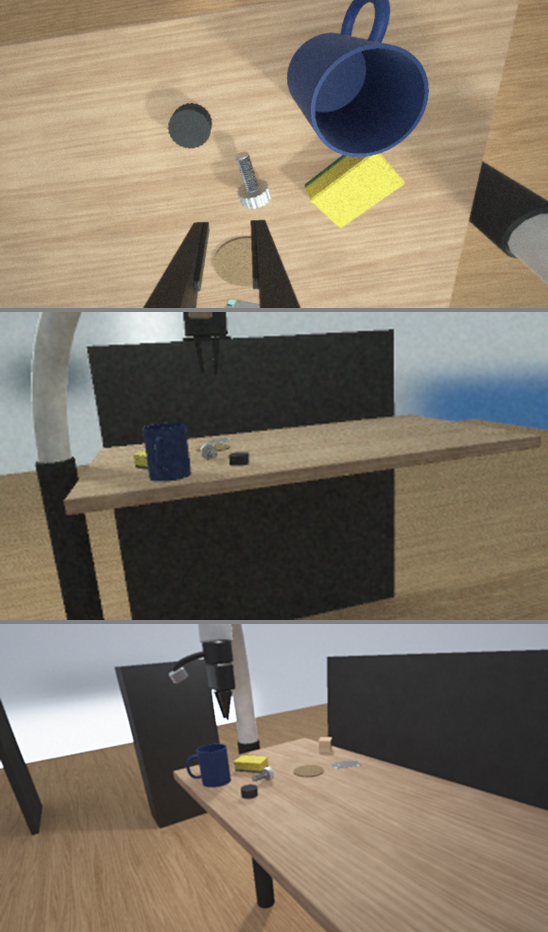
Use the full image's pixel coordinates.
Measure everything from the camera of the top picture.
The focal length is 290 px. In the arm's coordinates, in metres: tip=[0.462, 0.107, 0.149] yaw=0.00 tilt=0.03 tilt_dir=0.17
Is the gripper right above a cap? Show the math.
Cap: pixel (190, 126)
Going straight down, the gripper lands at: (232, 100)
Error right in the picture ≈ -0.046 m
Error up in the picture ≈ -0.018 m
Picture right, in the arm's axes = (cos(yaw), sin(yaw)) = (cos(0.00), sin(0.00)) = (1.000, 0.000)
Picture up, in the arm's axes = (-sin(yaw), cos(yaw)) = (0.000, 1.000)
Move = error right × picture right + error up × picture up = -0.046 × (1.000, 0.000) + (-0.018) × (0.000, 1.000) = (-0.046, -0.018) m
Target = tip + move = (0.462, 0.107) + (-0.046, -0.018) = (0.416, 0.089) m
Length of the move = √((-0.046)² + (-0.018)²) = 0.049 m
Lined up (within 0.02 m)? 0.049 ≥ 0.02, so no
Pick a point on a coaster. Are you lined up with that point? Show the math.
Coaster: pixel (235, 262)
Going straight down, the gripper lands at: (232, 100)
Error right in the picture ≈ -0.011 m
Error up in the picture ≈ -0.236 m
Picture right, in the arm's axes = (cos(yaw), sin(yaw)) = (cos(0.00), sin(0.00)) = (1.000, 0.000)
Picture up, in the arm's axes = (-sin(yaw), cos(yaw)) = (0.000, 1.000)
Move = error right × picture right + error up × picture up = -0.011 × (1.000, 0.000) + (-0.236) × (0.000, 1.000) = (-0.011, -0.236) m
Target = tip + move = (0.462, 0.107) + (-0.011, -0.236) = (0.451, -0.129) m
Length of the move = √((-0.011)² + (-0.236)²) = 0.236 m
Lined up (within 0.02 m)? 0.236 ≥ 0.02, so no
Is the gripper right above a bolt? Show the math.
Bolt: pixel (253, 188)
Going straight down, the gripper lands at: (232, 100)
Error right in the picture ≈ 0.018 m
Error up in the picture ≈ -0.099 m
Picture right, in the arm's axes = (cos(yaw), sin(yaw)) = (cos(0.00), sin(0.00)) = (1.000, 0.000)
Picture up, in the arm's axes = (-sin(yaw), cos(yaw)) = (0.000, 1.000)
Move = error right × picture right + error up × picture up = 0.018 × (1.000, 0.000) + (-0.099) × (0.000, 1.000) = (0.018, -0.099) m
Target = tip + move = (0.462, 0.107) + (0.018, -0.099) = (0.480, 0.008) m
Length of the move = √(0.018² + (-0.099)²) = 0.101 m
Lined up (within 0.02 m)? 0.101 ≥ 0.02, so no
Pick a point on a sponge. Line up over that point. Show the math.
Sponge: pixel (351, 186)
Going straight down, the gripper lands at: (232, 100)
Error right in the picture ≈ 0.129 m
Error up in the picture ≈ -0.098 m
Picture right, in the arm's axes = (cos(yaw), sin(yaw)) = (cos(0.00), sin(0.00)) = (1.000, 0.000)
Picture up, in the arm's axes = (-sin(yaw), cos(yaw)) = (0.000, 1.000)
Move = error right × picture right + error up × picture up = 0.129 × (1.000, 0.000) + (-0.098) × (0.000, 1.000) = (0.129, -0.098) m
Target = tip + move = (0.462, 0.107) + (0.129, -0.098) = (0.591, 0.009) m
Length of the move = √(0.129² + (-0.098)²) = 0.162 m
Already lined up (within 0.02 m)? 0.162 ≥ 0.02, so no
